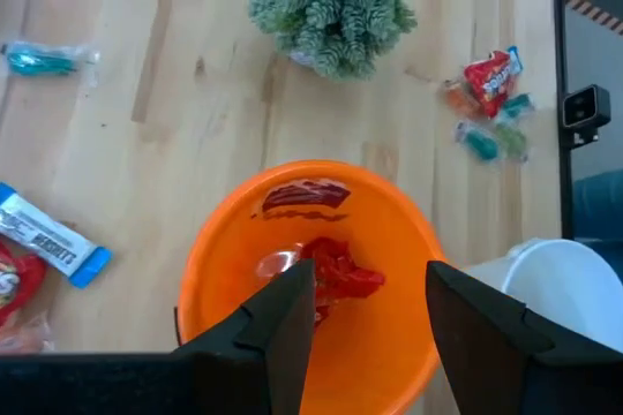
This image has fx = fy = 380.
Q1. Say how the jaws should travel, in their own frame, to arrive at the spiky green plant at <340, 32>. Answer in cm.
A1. 0.9 left / 8.8 up / 23.3 forward

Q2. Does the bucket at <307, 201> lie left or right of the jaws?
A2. left

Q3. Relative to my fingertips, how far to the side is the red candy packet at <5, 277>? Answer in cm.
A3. 24.4 left

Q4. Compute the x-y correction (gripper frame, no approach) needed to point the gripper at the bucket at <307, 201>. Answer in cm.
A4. 3.3 left / 3.1 down

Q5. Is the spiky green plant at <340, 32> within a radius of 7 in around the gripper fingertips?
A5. Nope

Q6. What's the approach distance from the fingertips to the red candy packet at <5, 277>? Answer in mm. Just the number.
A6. 131

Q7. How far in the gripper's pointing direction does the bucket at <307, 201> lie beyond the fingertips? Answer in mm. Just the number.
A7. 164

